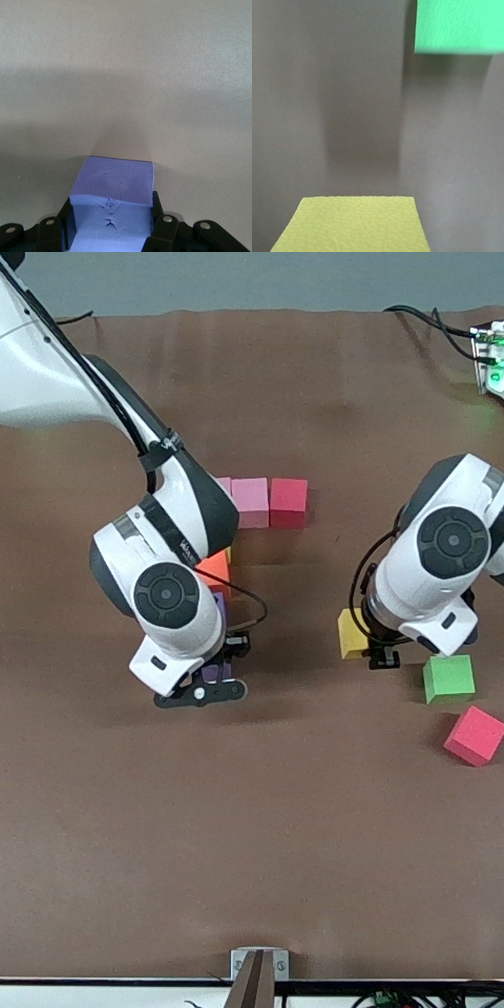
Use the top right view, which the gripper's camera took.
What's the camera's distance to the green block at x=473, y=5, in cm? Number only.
16.9
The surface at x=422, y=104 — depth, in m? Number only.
0.244
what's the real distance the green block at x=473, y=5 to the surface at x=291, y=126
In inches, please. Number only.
6.6
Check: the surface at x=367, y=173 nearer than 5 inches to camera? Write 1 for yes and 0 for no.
0
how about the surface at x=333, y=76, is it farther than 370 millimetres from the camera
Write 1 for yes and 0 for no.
0
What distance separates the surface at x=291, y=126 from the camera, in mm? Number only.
258
